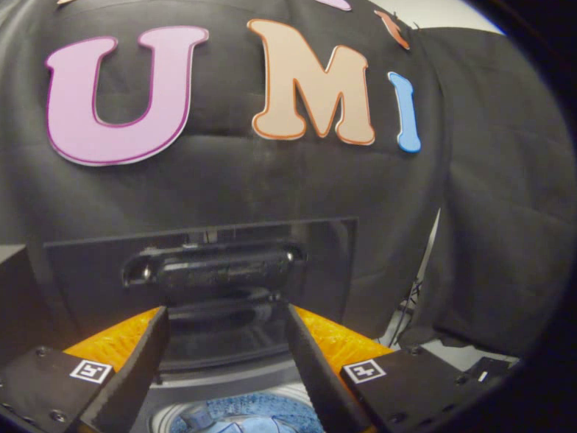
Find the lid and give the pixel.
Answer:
[200, 266]

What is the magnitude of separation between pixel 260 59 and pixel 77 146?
1.280 ft

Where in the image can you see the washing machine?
[229, 378]

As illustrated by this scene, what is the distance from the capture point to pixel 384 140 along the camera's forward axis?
566mm

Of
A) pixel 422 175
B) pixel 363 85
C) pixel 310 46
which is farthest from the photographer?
pixel 422 175

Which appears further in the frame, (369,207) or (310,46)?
(369,207)

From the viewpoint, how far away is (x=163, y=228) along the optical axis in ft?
1.297

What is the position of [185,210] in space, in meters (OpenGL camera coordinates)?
(-0.184, 0.013, -0.403)

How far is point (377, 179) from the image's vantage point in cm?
58.7

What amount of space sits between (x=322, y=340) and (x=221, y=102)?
42.1cm

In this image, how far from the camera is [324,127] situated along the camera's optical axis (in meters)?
0.474

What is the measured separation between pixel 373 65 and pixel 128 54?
580 mm

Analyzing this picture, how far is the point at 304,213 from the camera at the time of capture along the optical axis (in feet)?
1.693

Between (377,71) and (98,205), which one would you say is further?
(377,71)

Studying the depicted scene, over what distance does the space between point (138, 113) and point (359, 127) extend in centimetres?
46.5

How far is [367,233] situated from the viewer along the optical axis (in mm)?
626

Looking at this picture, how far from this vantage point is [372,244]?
64.7 cm

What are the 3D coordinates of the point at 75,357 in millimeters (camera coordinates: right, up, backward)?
(-75, -63, -47)

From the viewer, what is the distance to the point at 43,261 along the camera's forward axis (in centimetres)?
28.9
